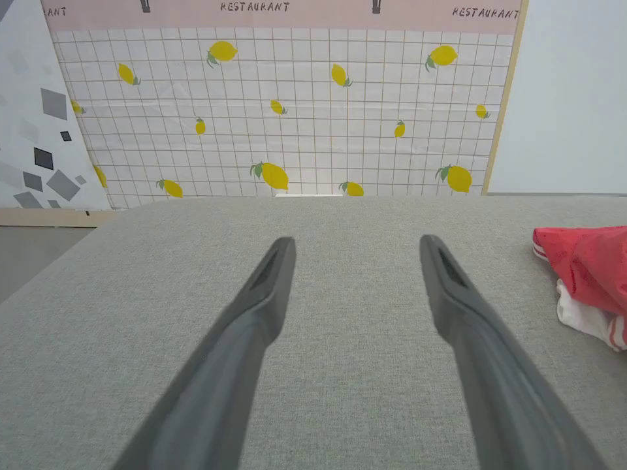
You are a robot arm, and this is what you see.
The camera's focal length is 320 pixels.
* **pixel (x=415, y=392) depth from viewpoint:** 21.9 cm
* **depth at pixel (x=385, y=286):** 30.6 cm
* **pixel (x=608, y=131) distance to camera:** 101.7 cm
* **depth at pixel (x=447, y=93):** 85.8 cm
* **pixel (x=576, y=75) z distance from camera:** 93.7 cm
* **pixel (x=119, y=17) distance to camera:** 84.0 cm
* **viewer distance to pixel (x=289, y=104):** 91.7 cm
